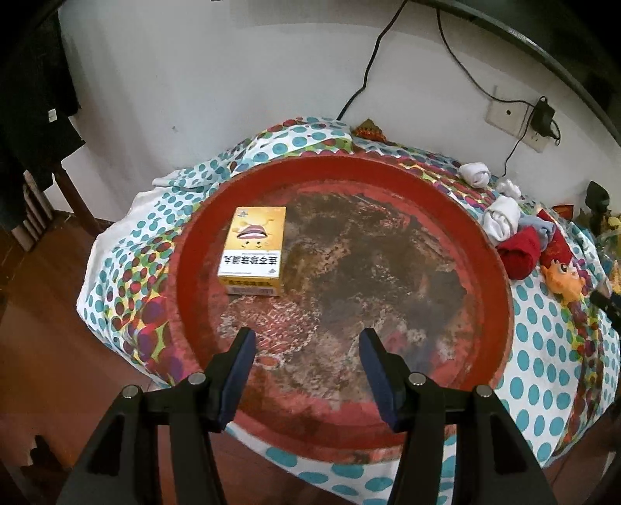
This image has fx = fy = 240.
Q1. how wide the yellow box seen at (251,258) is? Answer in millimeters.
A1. Approximately 50 mm.

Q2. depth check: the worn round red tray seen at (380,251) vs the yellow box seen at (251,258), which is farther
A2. The worn round red tray.

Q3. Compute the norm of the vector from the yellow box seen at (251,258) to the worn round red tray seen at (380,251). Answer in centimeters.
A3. Approximately 13.0 cm.

